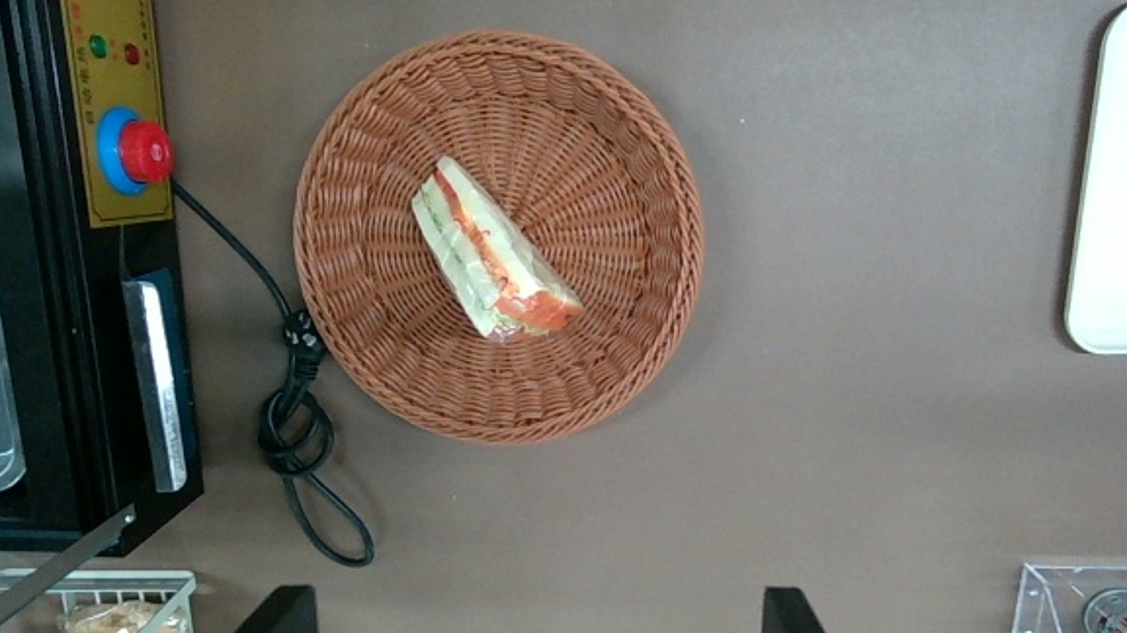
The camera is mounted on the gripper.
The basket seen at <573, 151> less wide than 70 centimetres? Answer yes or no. yes
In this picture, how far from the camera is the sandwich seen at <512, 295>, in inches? Around 18.7 inches.
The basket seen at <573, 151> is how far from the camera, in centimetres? It's roughly 56.0 centimetres from the lens.
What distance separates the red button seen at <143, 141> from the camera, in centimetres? Maybe 50.3 centimetres.
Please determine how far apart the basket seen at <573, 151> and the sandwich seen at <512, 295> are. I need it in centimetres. It comes to 14.7 centimetres.
